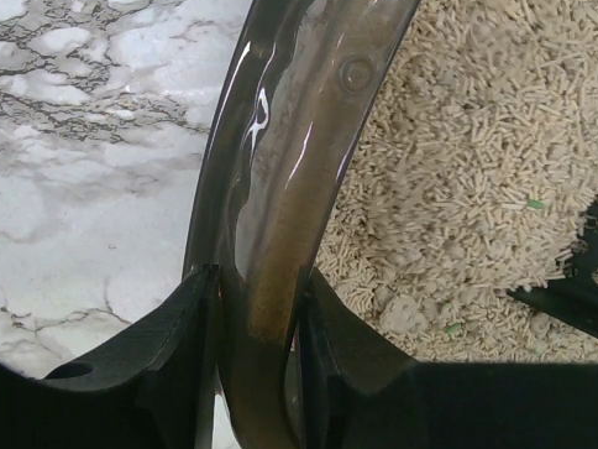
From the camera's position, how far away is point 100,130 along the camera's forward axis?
8.35 inches

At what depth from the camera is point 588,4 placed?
0.618 feet

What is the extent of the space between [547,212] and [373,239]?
7.5 centimetres

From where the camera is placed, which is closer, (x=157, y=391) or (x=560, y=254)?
(x=157, y=391)

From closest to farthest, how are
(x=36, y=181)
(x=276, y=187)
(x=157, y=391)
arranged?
(x=157, y=391)
(x=276, y=187)
(x=36, y=181)

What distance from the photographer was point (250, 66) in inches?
5.15

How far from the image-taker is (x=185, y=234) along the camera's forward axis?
22.4 cm

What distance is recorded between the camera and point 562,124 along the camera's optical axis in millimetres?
198

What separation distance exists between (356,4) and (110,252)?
17.5 centimetres

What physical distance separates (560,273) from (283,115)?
169mm

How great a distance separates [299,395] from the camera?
121 millimetres

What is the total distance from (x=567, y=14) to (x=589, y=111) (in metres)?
0.04

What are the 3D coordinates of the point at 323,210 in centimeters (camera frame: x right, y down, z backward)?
(0.5, -0.3, -10.7)

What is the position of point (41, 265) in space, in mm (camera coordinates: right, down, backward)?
(-124, 20, -228)

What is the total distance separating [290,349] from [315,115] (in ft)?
0.18

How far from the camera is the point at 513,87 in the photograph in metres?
0.19

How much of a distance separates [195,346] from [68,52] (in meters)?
0.17

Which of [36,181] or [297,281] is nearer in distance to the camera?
[297,281]

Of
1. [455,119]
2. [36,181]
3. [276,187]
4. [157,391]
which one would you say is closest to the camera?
[157,391]

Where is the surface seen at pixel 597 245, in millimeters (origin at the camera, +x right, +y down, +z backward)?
(129, 9, -213)

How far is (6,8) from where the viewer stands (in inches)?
7.81

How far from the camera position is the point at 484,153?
0.20 m
